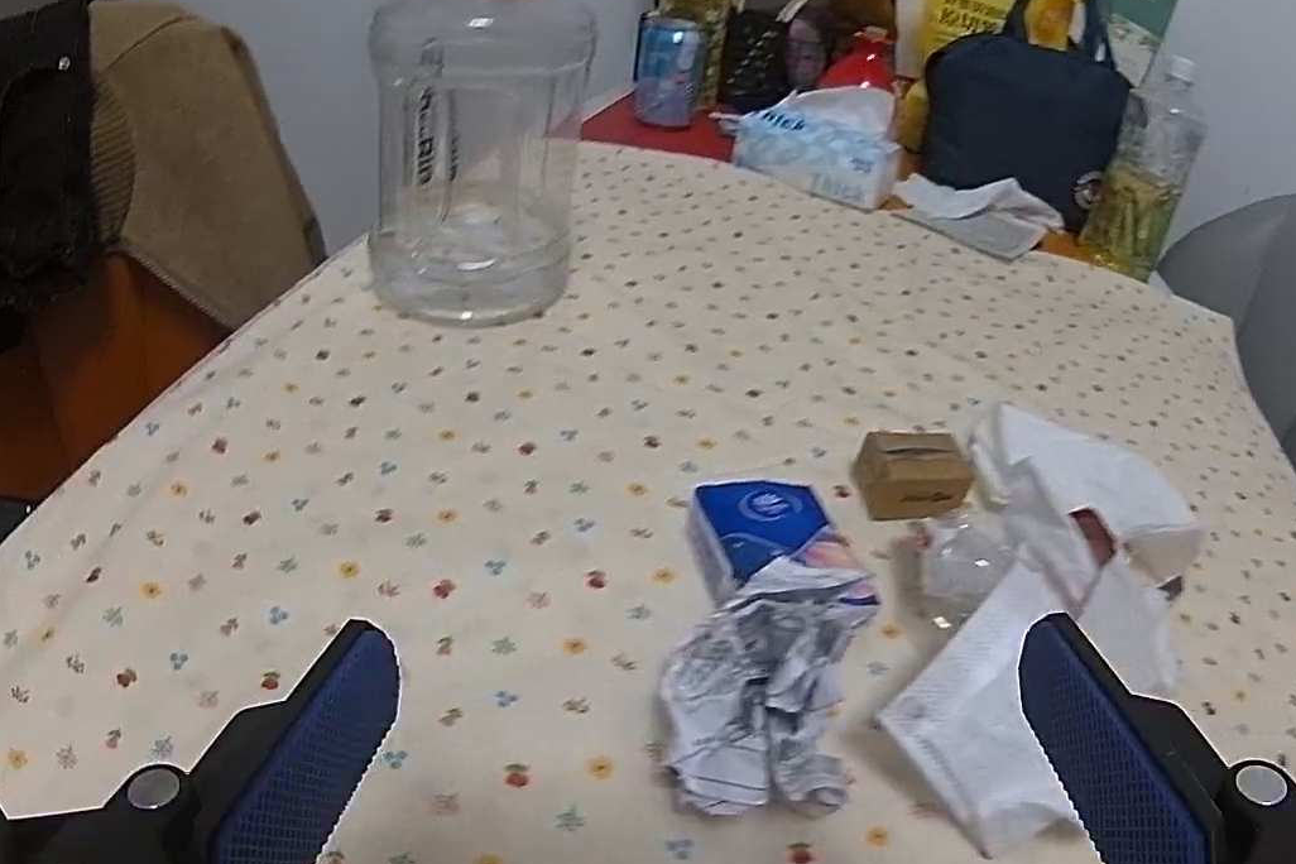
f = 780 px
If the gripper is at the image centre, which way, left or right, must it move in the image to reach the small cardboard box at <911, 473>? right
If I flick the navy bag at <1023, 114> sideways toward whichever left-or-right border of the image is farthest, does it go right or left? left
